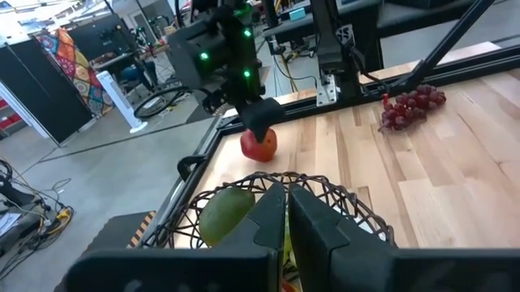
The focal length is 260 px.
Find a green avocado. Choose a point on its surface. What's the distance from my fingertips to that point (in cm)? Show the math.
Where the fingertips would meet: at (286, 194), depth ≈ 11.0 cm
Green avocado: at (230, 205), depth ≈ 32.6 cm
Ahead = object depth − fingertip depth = 32.6 − 11.0 = 21.6 cm
Right of the fingertips ≈ -5.0 cm
Down from the fingertips ≈ 5.2 cm
Total distance = √(ahead² + right² + down²) = √(21.6² + (-5.0)² + 5.2²) = 22.8 cm
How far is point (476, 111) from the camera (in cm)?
47.0
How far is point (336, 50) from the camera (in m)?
0.542
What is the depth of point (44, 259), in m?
2.158
